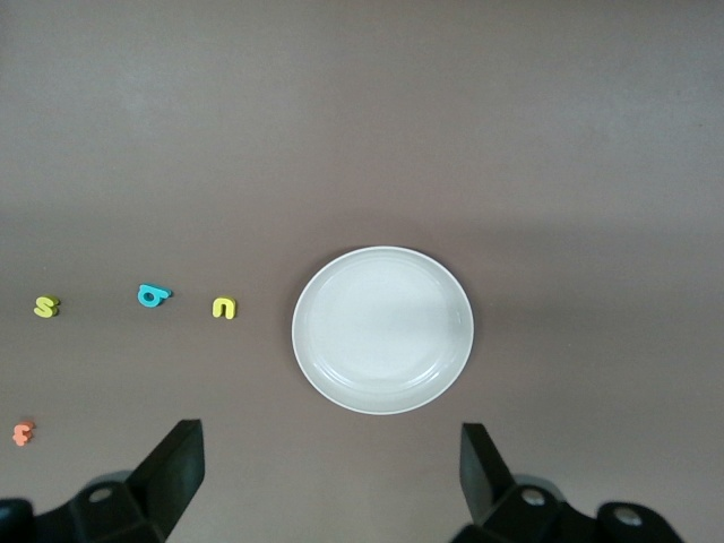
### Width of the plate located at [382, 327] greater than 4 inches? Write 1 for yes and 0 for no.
1

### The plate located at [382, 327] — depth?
19.5 inches.

